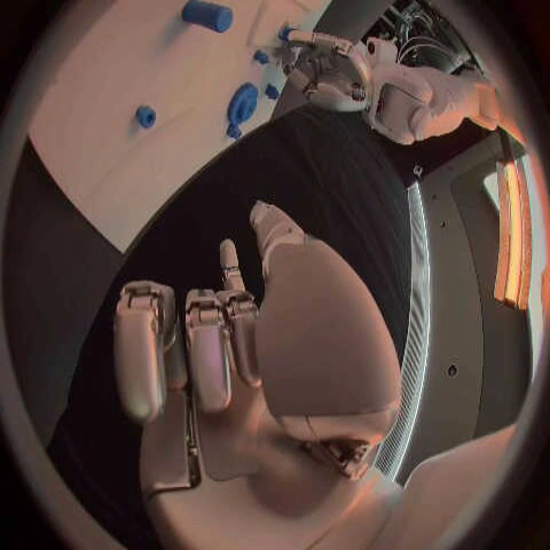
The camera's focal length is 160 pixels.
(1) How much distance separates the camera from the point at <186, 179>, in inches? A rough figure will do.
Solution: 8 inches
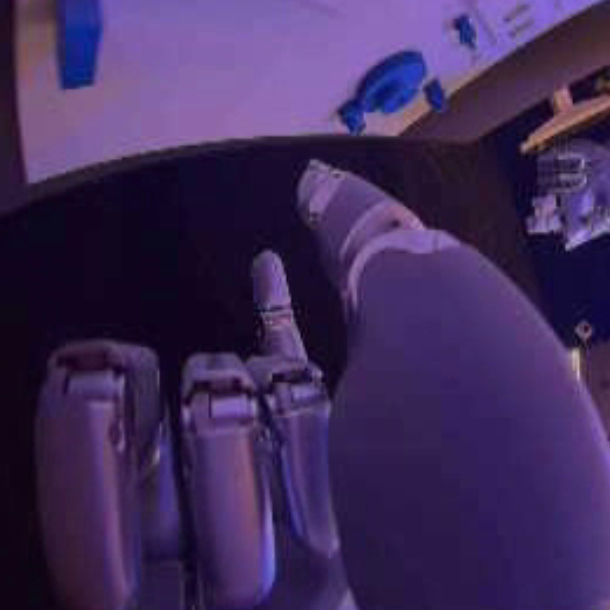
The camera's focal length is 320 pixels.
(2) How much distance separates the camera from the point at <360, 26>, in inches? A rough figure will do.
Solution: 6 inches
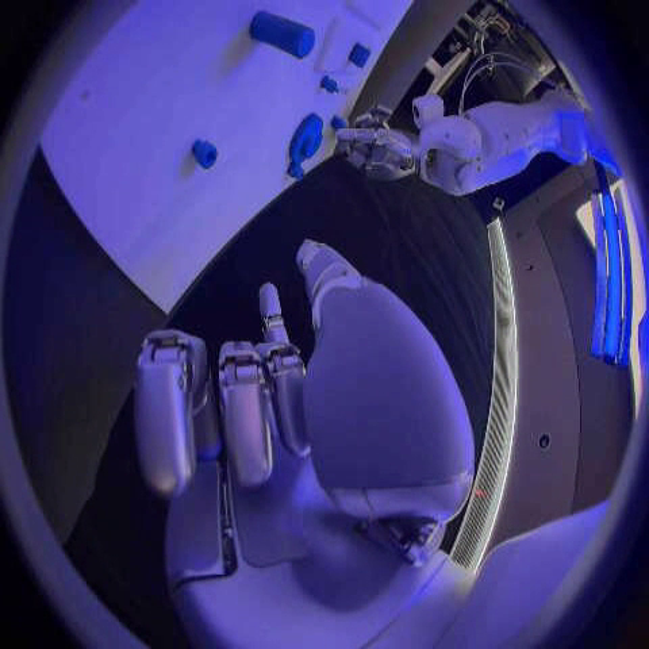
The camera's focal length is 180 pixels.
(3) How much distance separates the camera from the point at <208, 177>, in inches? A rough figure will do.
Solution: 5 inches
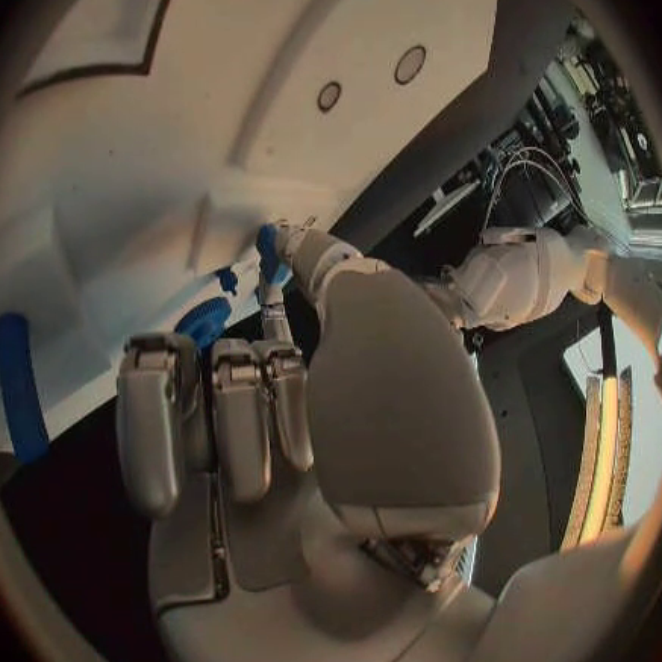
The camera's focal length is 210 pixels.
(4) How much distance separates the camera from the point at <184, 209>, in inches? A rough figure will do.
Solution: 3 inches
